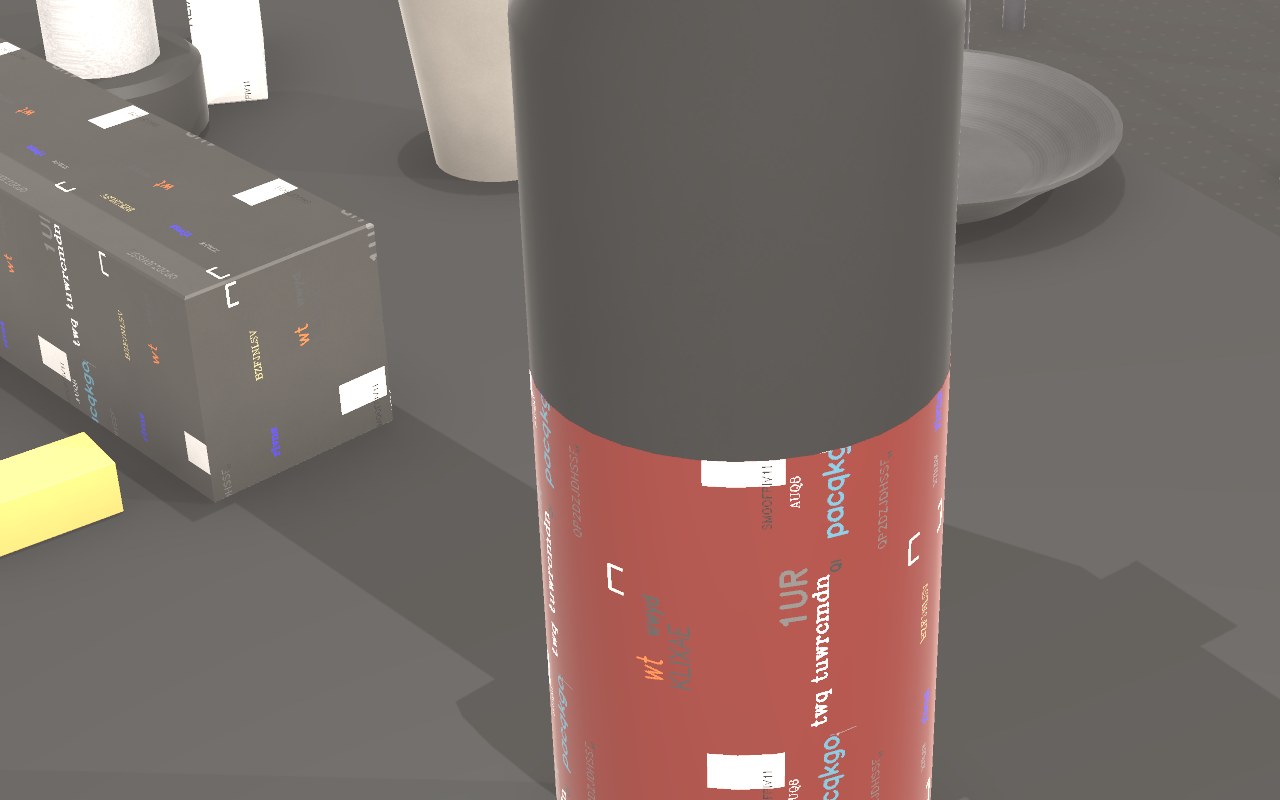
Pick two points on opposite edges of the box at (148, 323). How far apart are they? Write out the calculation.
Actual size ≈ 10.1 cm
Endpoints: (99, 423), (233, 154)
Size in pixels = √((233 - 99)² + (423 - 154)²) = 301 px
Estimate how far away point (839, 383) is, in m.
0.433
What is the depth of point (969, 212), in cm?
85.5
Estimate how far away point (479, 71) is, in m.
0.888
